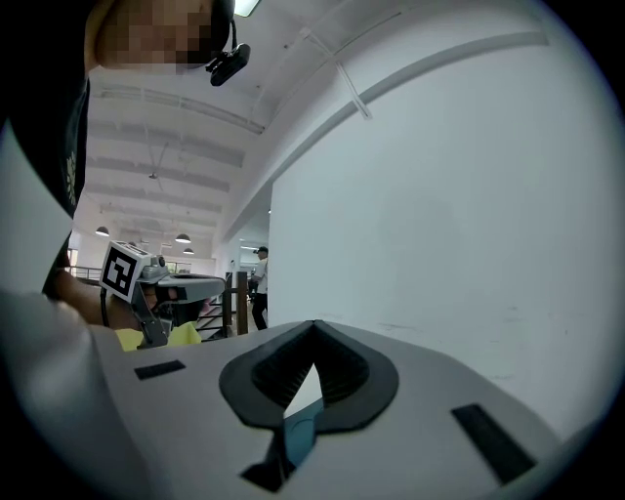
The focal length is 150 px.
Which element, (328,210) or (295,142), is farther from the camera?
(295,142)

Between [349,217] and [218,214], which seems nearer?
[349,217]

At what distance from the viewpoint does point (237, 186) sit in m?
2.673

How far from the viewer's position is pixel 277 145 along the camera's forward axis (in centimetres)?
133.4

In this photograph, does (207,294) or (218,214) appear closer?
(207,294)

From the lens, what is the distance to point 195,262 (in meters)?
4.456

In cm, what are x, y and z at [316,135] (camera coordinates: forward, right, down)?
(86.4, 1.3, -77.5)

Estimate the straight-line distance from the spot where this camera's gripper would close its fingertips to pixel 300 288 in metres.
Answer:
0.770

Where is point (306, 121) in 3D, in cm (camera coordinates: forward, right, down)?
(97.0, -7.1, -102.1)

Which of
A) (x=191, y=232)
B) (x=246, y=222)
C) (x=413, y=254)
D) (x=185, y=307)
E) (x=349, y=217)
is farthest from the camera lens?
(x=191, y=232)

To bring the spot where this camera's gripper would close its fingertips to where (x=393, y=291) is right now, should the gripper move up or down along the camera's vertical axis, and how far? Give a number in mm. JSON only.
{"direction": "down", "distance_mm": 94}

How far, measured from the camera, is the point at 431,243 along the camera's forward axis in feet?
1.263

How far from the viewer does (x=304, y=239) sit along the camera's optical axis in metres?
0.873

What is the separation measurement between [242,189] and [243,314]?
203.4 cm

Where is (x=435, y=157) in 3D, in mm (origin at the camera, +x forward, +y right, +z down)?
(374, 411, -311)

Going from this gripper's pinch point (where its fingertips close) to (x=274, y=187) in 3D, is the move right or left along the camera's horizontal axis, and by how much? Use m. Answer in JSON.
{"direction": "left", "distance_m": 0.372}

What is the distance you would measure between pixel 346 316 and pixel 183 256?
6.208 metres

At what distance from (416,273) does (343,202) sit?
441 millimetres

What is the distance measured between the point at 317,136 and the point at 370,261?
903 mm

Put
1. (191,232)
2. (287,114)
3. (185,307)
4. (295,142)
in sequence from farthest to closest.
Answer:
(191,232), (287,114), (295,142), (185,307)

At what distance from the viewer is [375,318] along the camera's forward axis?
19.28 inches

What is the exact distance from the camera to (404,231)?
17.83 inches

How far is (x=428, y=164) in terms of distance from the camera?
0.394m

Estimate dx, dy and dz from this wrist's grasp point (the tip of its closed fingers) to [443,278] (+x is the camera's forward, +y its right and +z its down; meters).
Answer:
(0.239, 0.382, 0.036)

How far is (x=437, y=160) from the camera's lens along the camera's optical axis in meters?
0.370

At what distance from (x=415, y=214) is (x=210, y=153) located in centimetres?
361.2

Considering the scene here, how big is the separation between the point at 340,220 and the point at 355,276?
0.885ft
